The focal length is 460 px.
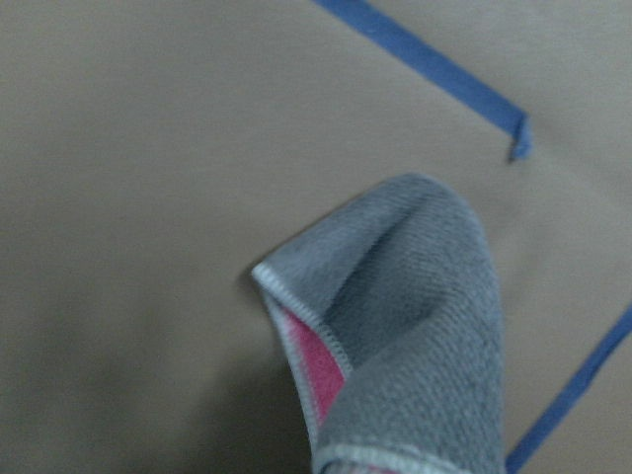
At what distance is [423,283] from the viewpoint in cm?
15.0

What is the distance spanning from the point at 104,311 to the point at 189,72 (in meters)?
0.10

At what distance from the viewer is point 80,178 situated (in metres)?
0.17

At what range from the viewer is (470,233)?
16.6cm

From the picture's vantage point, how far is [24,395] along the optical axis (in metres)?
0.19

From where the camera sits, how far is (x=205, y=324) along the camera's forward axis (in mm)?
186

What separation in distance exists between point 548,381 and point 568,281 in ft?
0.15

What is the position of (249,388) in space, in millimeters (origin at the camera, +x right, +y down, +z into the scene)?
(-29, 65, 193)

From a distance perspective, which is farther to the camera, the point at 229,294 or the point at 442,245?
the point at 229,294

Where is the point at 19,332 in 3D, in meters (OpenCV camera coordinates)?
(-0.120, 0.039, 0.184)

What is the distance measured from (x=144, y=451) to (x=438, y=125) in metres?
0.18

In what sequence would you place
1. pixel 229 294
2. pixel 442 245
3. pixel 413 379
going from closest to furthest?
pixel 413 379 < pixel 442 245 < pixel 229 294

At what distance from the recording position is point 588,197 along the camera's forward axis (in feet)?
0.59

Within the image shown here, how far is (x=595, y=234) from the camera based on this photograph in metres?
0.18

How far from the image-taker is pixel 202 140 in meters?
0.17

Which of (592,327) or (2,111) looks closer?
(2,111)

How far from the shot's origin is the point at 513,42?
6.45 inches

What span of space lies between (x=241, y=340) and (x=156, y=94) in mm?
100

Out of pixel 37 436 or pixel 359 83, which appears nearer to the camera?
pixel 359 83

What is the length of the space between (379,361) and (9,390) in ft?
0.55

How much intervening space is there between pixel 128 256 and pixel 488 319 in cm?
13.2

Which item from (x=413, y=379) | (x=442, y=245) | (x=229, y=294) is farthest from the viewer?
(x=229, y=294)

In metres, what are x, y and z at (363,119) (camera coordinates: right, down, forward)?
(0.017, -0.043, 0.168)
